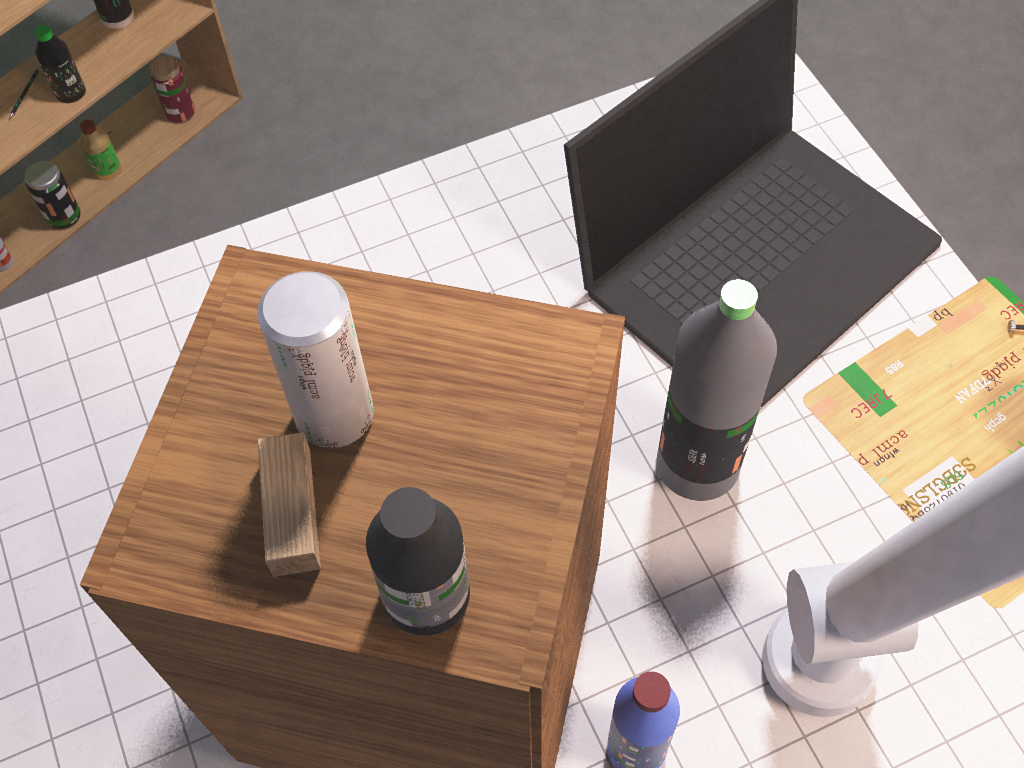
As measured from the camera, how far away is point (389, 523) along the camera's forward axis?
2.147 feet

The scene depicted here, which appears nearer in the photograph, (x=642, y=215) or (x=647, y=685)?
(x=647, y=685)

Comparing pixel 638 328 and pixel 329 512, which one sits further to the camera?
pixel 638 328

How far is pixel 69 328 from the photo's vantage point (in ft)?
4.568

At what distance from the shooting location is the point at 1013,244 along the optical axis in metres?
2.521

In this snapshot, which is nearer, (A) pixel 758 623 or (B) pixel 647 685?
(B) pixel 647 685

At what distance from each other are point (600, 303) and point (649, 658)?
41.1 cm

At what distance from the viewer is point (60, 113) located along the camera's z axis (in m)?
2.400

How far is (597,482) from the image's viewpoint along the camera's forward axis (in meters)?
0.918

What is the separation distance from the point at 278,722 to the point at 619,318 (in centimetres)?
41.6

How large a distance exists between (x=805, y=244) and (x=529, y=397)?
690mm

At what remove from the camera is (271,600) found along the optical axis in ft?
2.497

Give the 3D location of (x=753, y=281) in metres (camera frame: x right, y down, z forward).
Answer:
(0.274, -0.116, 1.390)

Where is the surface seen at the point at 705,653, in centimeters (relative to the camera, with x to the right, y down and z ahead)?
(18.7, 26.1, 118.5)

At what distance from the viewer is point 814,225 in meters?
1.429

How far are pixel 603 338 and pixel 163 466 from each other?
309mm

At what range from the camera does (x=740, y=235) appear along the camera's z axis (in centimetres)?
142.3

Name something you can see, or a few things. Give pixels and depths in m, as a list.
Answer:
- bottle (643, 722): 1.007 m
